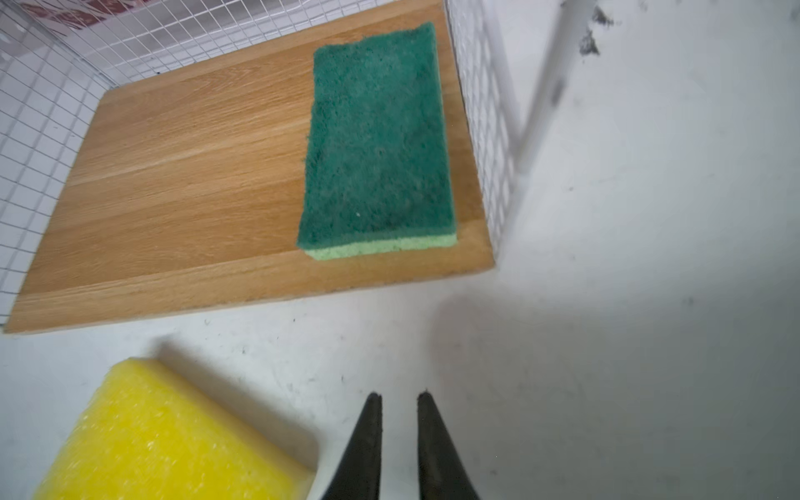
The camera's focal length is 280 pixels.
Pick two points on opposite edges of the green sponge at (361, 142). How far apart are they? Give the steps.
Actual span ≈ 6.8 cm
Endpoints: (307, 148), (445, 133)
Span in pixels = √((445 − 307)² + (148 − 133)²) = 139 px
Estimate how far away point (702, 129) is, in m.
0.136
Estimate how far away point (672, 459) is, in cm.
10.1
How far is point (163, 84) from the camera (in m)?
0.224
